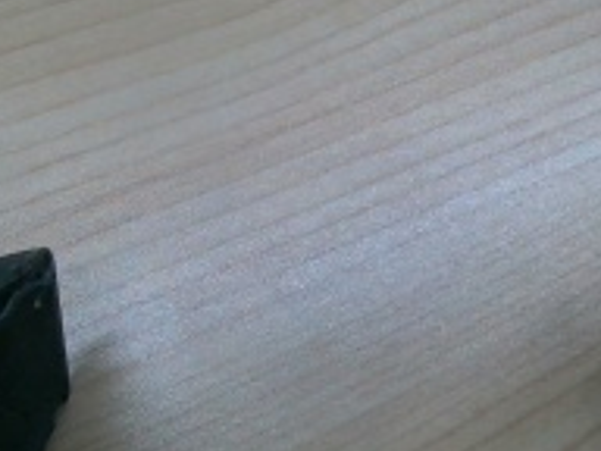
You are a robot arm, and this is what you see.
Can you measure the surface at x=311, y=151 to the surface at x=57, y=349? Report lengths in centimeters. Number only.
5.6
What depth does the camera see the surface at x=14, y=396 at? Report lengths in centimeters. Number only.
7.5
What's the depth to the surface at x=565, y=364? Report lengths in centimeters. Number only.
10.2
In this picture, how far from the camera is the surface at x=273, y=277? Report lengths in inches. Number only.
4.3
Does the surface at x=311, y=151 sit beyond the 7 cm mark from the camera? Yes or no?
Yes
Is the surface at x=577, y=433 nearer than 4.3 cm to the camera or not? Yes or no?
No
